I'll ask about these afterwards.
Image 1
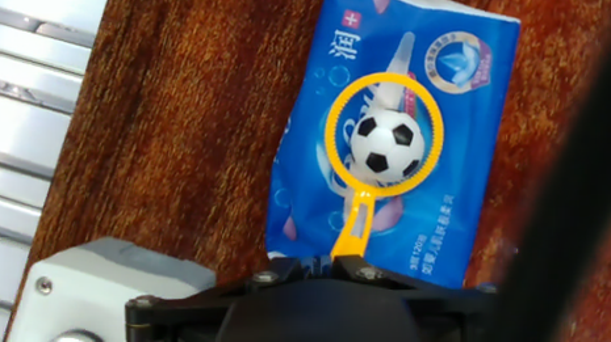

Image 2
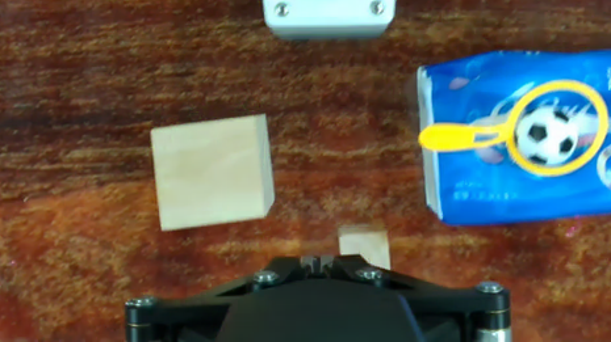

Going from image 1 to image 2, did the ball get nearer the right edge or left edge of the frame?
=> Right edge.
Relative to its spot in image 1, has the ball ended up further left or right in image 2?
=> Right.
